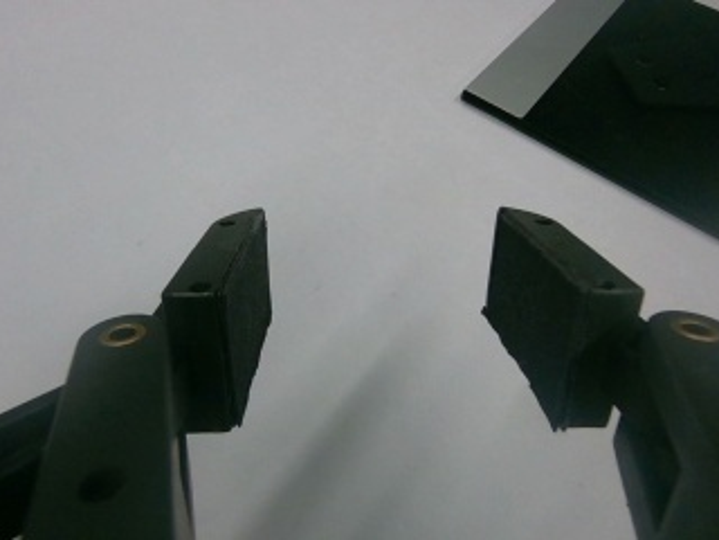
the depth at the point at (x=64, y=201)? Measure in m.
0.17 m.
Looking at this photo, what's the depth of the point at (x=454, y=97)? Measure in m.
0.22 m.
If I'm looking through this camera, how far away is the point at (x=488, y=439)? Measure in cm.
14 cm.
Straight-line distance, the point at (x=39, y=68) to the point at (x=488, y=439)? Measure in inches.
9 in.
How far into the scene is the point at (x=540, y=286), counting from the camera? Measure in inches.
4 in.
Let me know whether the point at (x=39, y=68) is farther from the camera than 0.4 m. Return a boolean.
False
